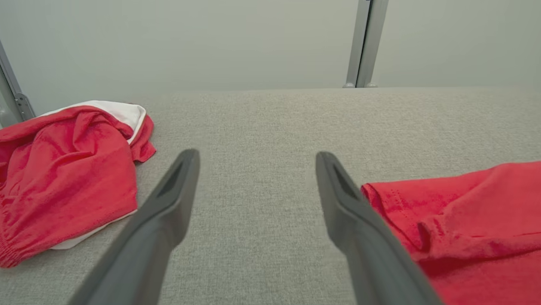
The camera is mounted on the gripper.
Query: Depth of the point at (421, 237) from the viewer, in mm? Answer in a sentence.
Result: The point at (421, 237) sits 205 millimetres from the camera.
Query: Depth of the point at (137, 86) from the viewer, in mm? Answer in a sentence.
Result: The point at (137, 86) sits 822 millimetres from the camera.
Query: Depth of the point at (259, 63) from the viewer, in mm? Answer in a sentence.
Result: The point at (259, 63) sits 824 millimetres from the camera.
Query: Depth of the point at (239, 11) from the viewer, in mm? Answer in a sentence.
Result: The point at (239, 11) sits 743 millimetres from the camera.
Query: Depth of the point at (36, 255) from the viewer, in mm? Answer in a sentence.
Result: The point at (36, 255) sits 216 millimetres from the camera.
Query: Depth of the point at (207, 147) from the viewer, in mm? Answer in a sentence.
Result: The point at (207, 147) sits 336 millimetres from the camera.
